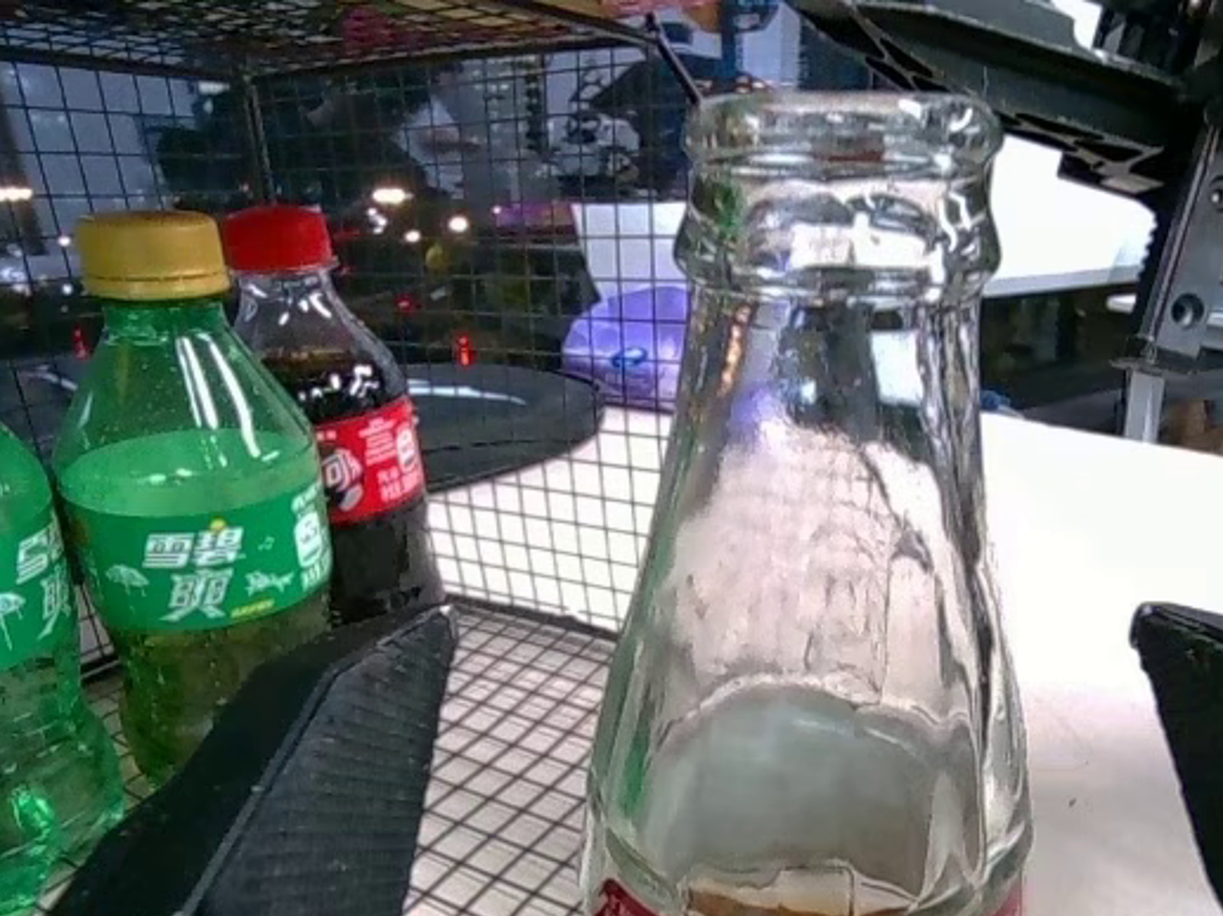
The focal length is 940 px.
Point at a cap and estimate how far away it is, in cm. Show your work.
Position in the image: (138, 254)
Opposite edges: (152, 211), (152, 299)
Size in pixels = 299 - 211 = 88 px
Physical size ≈ 2.0 cm
Distance from the camera = focal length * physical size / size in pixels = 940 * 2.0 / 88 = 21.4 cm
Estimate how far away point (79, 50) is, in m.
0.29
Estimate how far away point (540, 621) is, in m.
0.38
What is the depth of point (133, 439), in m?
0.22
